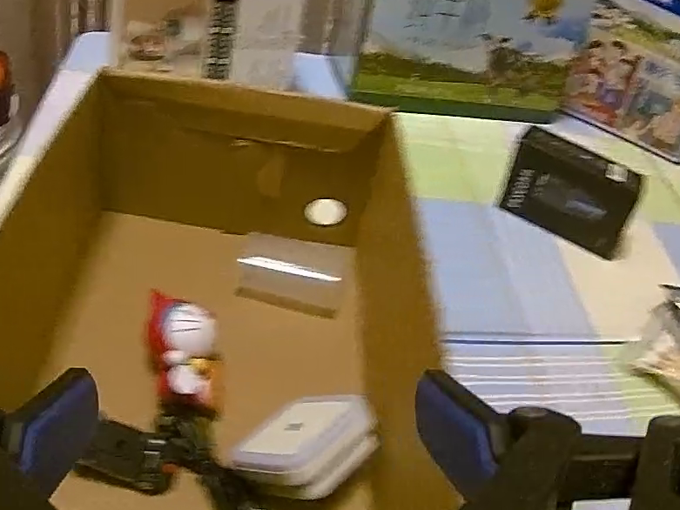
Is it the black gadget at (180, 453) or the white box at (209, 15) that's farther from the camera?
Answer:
white box
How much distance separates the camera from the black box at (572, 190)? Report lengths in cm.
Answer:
53.7
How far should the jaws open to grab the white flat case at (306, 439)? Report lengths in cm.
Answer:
7.1
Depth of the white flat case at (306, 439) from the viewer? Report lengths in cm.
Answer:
31.5
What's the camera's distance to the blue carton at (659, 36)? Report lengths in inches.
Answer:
25.9
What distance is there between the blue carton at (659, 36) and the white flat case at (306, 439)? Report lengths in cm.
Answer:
66.7
